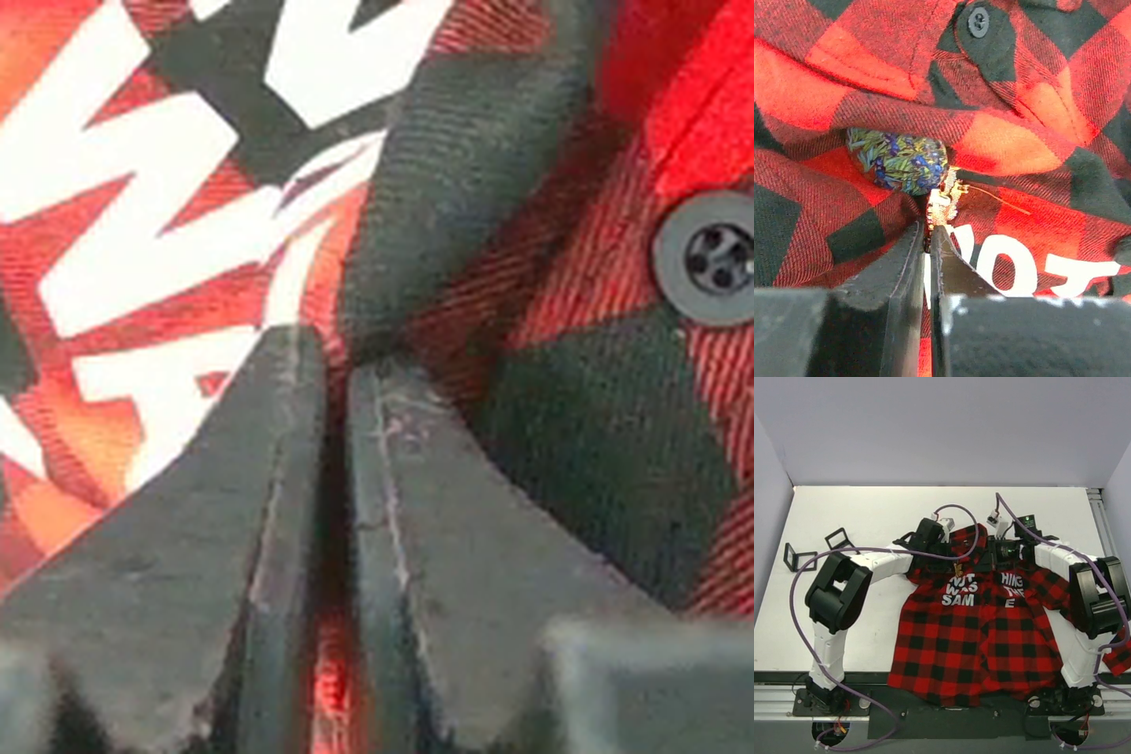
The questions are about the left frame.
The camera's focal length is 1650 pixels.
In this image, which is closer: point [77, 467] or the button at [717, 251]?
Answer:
the button at [717, 251]
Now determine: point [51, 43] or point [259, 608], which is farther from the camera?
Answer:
point [51, 43]
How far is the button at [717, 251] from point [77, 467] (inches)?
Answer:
4.0 in
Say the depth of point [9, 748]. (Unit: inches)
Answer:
1.3 in
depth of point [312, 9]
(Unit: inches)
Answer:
8.1 in
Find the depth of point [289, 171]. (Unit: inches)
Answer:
8.3 in
